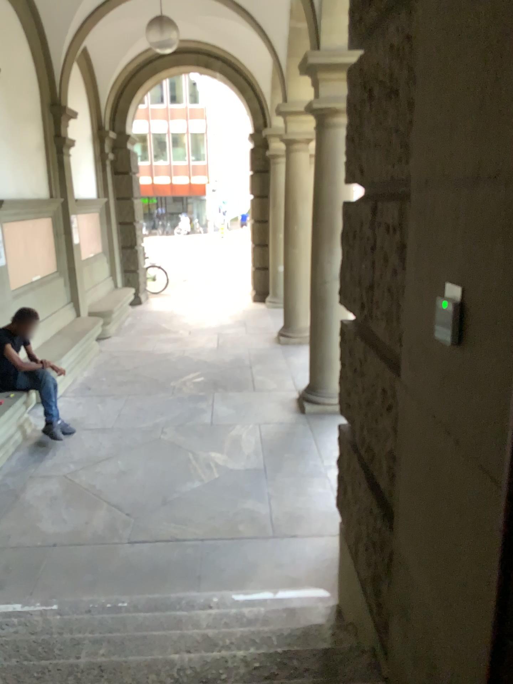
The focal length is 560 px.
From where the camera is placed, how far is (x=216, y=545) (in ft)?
12.2

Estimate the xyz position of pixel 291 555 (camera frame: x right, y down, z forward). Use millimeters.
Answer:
(228, 1408, 3566)

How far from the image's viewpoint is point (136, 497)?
4285 millimetres

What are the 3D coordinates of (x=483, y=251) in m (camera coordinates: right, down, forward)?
(0.40, -0.15, 0.99)

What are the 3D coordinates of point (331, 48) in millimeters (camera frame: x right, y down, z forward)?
(298, -1123, 2197)

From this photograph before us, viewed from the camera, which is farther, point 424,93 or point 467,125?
point 424,93

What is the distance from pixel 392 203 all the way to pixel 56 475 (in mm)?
3867

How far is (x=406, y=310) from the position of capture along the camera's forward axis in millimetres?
1444

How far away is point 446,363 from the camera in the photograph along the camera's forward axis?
46.1 inches

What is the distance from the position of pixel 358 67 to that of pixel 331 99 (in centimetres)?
18

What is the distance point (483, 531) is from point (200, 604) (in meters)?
2.22

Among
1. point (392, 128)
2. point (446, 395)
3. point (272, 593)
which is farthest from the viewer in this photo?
point (272, 593)

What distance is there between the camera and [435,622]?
1.27m

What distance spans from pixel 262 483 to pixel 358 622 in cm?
224

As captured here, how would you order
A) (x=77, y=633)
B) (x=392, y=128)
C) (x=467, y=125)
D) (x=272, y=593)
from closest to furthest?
(x=467, y=125) → (x=392, y=128) → (x=77, y=633) → (x=272, y=593)

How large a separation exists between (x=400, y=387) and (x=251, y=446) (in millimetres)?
3553

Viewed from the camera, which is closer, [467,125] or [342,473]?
[467,125]

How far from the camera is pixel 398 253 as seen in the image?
1.60 m

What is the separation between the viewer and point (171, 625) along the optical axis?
98.3 inches

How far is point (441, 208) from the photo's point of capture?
1177 millimetres

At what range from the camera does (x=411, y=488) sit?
1446 millimetres

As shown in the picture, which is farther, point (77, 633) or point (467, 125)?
point (77, 633)

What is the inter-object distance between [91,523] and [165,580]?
0.93 m
